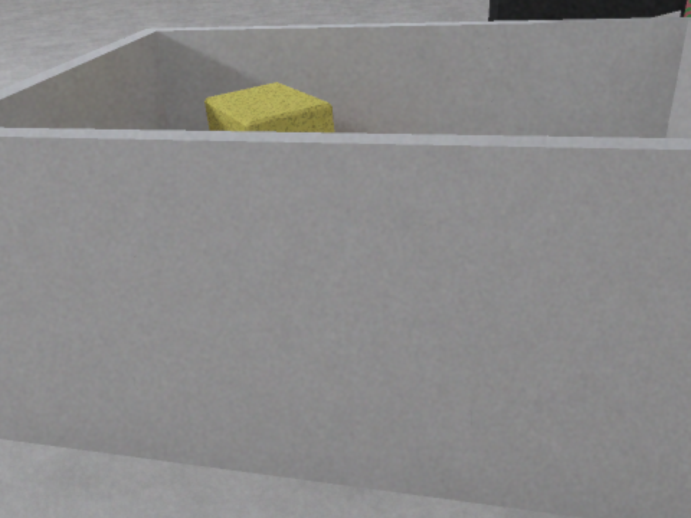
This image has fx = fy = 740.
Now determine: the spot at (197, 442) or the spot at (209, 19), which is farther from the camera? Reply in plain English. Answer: Checking the spot at (197, 442) against the spot at (209, 19), the farther from the camera turns out to be the spot at (209, 19).
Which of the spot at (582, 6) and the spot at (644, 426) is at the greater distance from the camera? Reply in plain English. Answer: Checking the spot at (582, 6) against the spot at (644, 426), the farther from the camera turns out to be the spot at (582, 6).
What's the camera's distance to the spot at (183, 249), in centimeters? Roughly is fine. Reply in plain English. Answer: The distance between the lens and the spot at (183, 249) is 31 centimeters.
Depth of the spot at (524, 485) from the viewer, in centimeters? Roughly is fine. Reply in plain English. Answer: The estimated depth of the spot at (524, 485) from the camera is 34 centimeters.
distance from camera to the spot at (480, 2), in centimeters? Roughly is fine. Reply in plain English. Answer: The spot at (480, 2) appears at a camera distance of 196 centimeters.
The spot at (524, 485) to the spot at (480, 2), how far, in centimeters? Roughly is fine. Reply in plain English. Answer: The estimated distance from the spot at (480, 2) to the spot at (524, 485) is 181 centimeters.
